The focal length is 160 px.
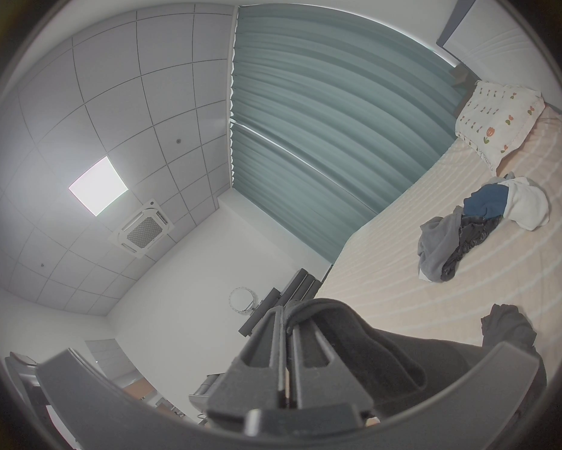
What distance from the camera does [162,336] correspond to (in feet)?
7.18

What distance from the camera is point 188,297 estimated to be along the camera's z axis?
2643 mm

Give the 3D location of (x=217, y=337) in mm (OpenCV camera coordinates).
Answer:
(-1203, 2113, 2430)

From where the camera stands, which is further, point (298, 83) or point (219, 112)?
point (219, 112)

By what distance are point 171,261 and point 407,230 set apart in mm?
3793

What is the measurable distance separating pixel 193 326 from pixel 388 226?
3.45 m

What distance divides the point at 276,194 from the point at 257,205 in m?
0.75

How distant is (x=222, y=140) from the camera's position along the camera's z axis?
2.37 metres

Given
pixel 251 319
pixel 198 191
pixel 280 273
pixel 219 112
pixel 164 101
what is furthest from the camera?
pixel 280 273

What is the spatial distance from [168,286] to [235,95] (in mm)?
3609

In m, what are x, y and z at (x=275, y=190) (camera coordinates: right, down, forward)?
(-0.092, -0.591, 2.687)

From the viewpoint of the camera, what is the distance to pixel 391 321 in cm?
45.3

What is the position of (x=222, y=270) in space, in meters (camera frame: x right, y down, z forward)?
(-1.192, 0.919, 3.011)

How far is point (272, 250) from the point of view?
126.43 inches

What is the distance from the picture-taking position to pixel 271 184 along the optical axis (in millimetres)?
2638

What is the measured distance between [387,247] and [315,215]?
5.371ft

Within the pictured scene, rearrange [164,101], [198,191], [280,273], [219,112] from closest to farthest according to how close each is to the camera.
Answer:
[164,101] → [219,112] → [198,191] → [280,273]

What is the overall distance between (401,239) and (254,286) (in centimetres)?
277.5

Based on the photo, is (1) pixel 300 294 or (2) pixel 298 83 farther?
(1) pixel 300 294

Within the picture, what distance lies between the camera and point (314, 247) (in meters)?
3.06

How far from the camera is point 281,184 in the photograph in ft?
8.20

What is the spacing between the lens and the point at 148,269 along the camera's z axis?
258.7 centimetres

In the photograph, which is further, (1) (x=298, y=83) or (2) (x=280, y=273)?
(2) (x=280, y=273)
